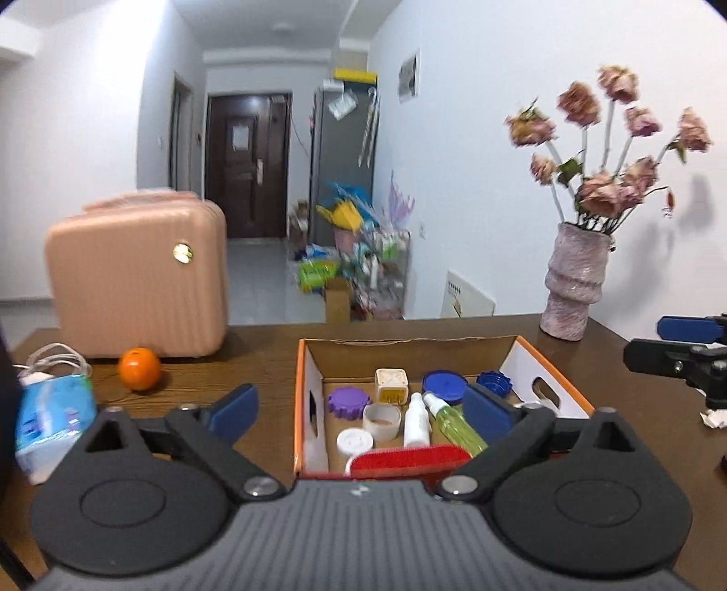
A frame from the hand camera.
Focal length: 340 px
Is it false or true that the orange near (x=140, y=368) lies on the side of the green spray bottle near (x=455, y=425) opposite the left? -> false
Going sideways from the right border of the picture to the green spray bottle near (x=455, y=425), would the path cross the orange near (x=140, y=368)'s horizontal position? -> no
